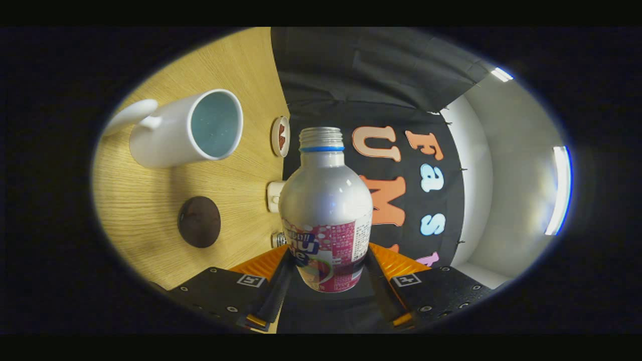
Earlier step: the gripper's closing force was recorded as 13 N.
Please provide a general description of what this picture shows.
The picture is a wide-angle view of a gripper holding an open, silvery bottle with a pink printed design, with a white mug on a wooden surface to the left and colourful letters on a black background to the right.
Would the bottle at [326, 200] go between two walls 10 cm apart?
Yes.
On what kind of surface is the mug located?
The mug is on a light wooden surface.
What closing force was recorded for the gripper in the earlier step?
The recorded closing force was 13 N.
